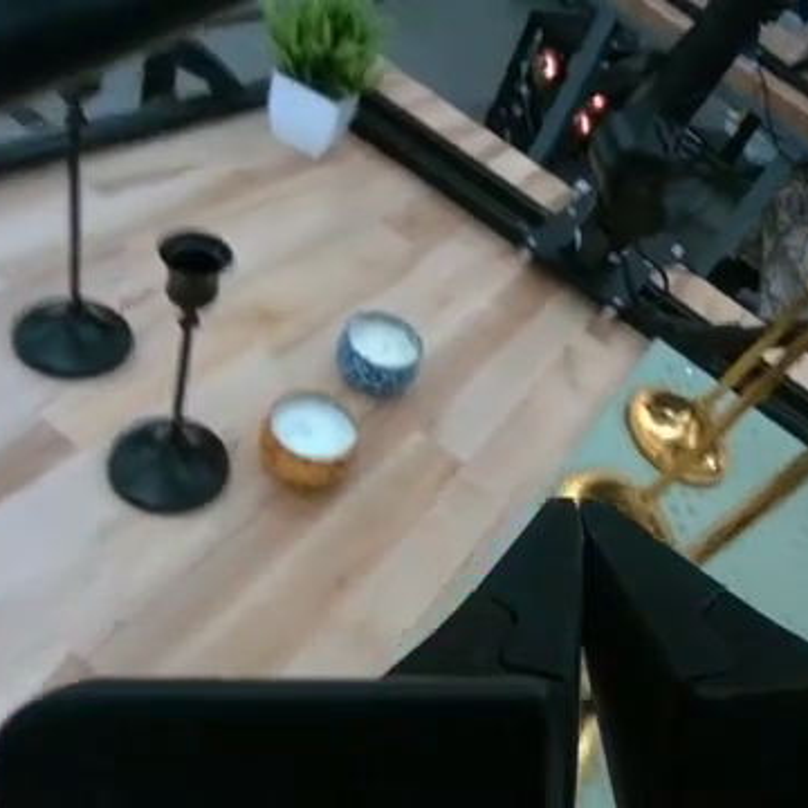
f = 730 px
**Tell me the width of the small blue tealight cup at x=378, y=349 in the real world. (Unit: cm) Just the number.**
6.3

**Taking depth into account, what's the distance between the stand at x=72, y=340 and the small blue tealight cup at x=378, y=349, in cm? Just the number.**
20.5

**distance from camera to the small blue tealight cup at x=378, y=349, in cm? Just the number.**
56.0

